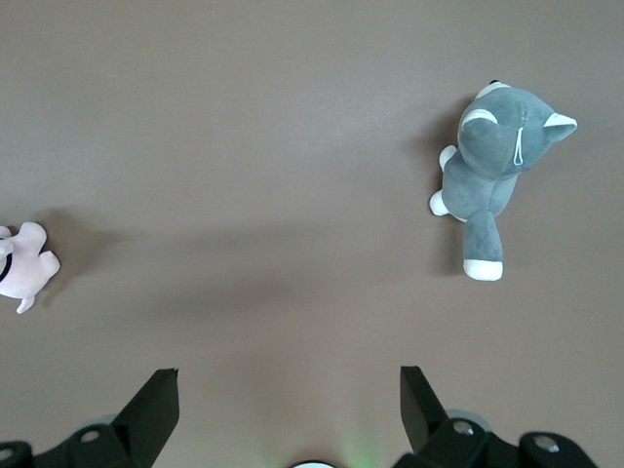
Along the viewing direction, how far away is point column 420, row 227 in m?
0.631 meters.
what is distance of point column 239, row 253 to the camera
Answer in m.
0.639 meters.
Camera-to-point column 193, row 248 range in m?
0.637 meters.
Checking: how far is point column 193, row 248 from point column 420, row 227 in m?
0.383 meters.
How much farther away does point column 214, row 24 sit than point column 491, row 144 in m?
0.108 meters.
